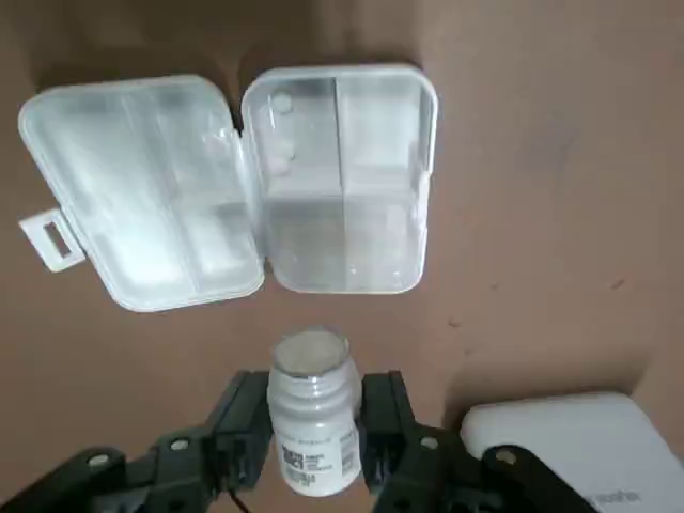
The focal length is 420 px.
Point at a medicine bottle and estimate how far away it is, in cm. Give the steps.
Position in the image: (310, 418)
Edge pixels: (269, 412), (358, 412)
Span in the image = 358 − 269 = 89 px
Actual span ≈ 2.6 cm
Depth = focal length × actual span / span in the image = 420 × 2.6 / 89 = 12.3 cm
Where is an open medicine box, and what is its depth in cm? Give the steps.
Position in the image: (344, 182)
Edge pixels: (58, 200), (429, 174)
Span in the image = √((429 − 58)² + (200 − 174)²) = 372 px
Actual span ≈ 15.0 cm
Depth = focal length × actual span / span in the image = 420 × 15.0 / 372 = 16.9 cm
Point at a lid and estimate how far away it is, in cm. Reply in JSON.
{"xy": [139, 191], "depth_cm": 17.6}
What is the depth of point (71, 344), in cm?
26.1
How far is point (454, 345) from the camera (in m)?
0.284
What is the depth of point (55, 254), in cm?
17.0
